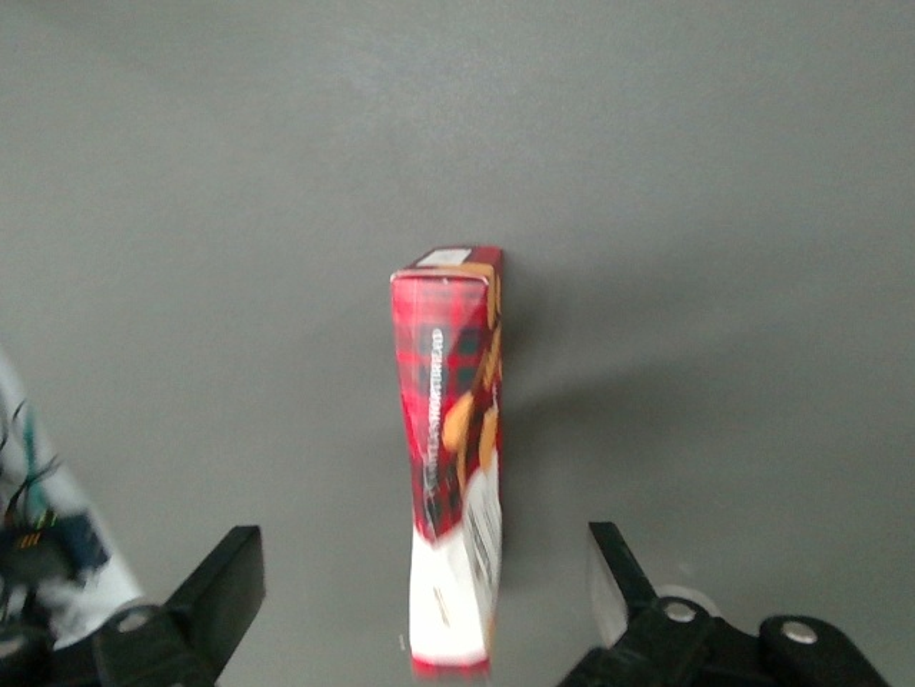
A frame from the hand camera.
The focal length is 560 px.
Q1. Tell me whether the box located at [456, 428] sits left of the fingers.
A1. no

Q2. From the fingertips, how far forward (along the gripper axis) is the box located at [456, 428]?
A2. It's 3.4 in.

